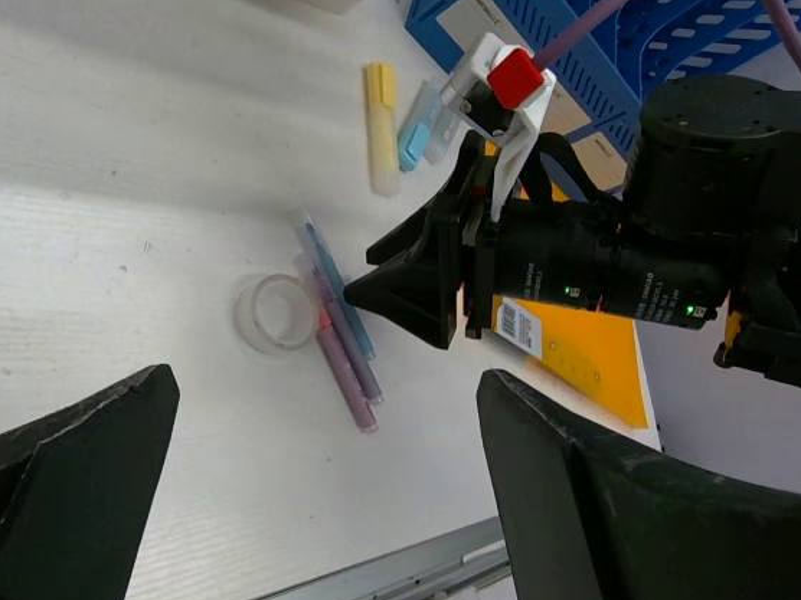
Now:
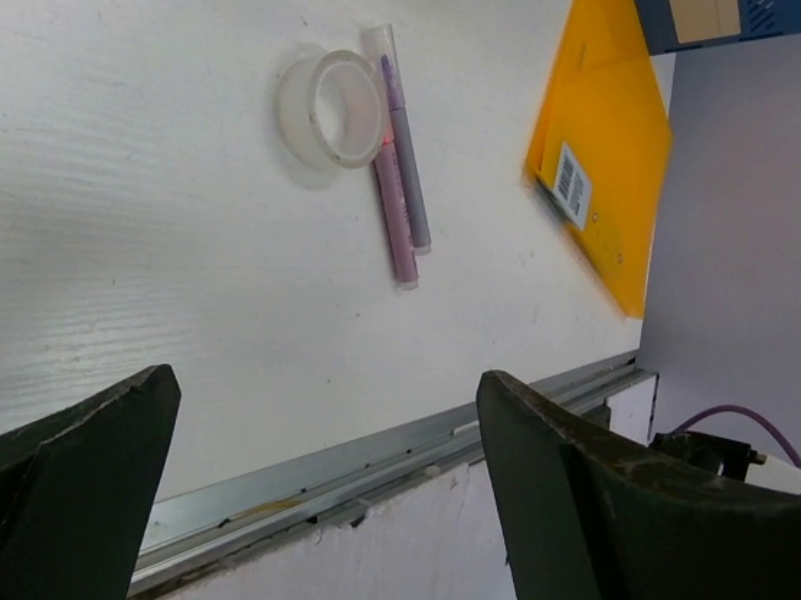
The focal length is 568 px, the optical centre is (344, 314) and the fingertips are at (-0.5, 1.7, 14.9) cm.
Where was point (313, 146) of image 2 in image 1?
[262, 340]
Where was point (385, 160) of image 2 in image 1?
[327, 339]
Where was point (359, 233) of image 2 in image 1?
[318, 395]
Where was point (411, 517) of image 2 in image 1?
out of view
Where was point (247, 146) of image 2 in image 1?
[215, 349]
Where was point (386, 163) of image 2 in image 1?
[328, 340]
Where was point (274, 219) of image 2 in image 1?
[243, 396]
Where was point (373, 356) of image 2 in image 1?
[350, 492]
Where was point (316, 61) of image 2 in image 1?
[255, 285]
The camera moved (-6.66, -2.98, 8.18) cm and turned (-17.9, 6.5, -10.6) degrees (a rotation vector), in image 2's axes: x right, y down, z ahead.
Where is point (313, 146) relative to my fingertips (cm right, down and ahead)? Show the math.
Same point in image 1: (262, 340)
Lens distortion: small
With the camera's turn undone = (262, 340) rotated by (17.9, -6.5, 10.6) degrees = (203, 135)
Parallax in x = 203 - 313 = -110 px
Pixels from centre = 203 - 344 = -141 px
Depth = (focal length · move right - pixels from centre · move ahead) / parallax = (568 · (-6.66) - (-141) · 8.18) / (-110) = (-3782.88 - (-1153.38)) / (-110) = -2629.5 / (-110) = 23.9 cm
Right of the camera = (x - centre x) · depth / focal length = (313 - 344) · 23.9 / 568 = -1.3 cm
Down from the camera = (y - centre y) · depth / focal length = (146 - 314) · 23.9 / 568 = -7.1 cm
From the fingertips = (right, down, depth) - fingertips = (-1.3, -7.1, 23.9) - (-0.5, 1.7, 14.9) = (-0.8, -8.8, 9.0) cm
Between the fingers? no
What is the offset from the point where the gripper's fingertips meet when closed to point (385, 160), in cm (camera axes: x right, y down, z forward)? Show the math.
Same point in image 1: (327, 339)
Lens distortion: small
With the camera's turn undone = (327, 339) rotated by (17.9, -6.5, 10.6) degrees = (272, 148)
Parallax in x = 272 - 385 = -113 px
Pixels from centre = 272 - 344 = -72 px
Depth = (focal length · move right - pixels from centre · move ahead) / parallax = (568 · (-6.66) - (-72) · 8.18) / (-113) = (-3782.88 - (-588.96)) / (-113) = -3193.92 / (-113) = 28.3 cm
Right of the camera = (x - centre x) · depth / focal length = (385 - 344) · 28.3 / 568 = 2.0 cm
Down from the camera = (y - centre y) · depth / focal length = (160 - 314) · 28.3 / 568 = -7.7 cm
From the fingertips = (right, down, depth) - fingertips = (2.0, -7.7, 28.3) - (-0.5, 1.7, 14.9) = (2.5, -9.4, 13.4) cm
Between the fingers? no
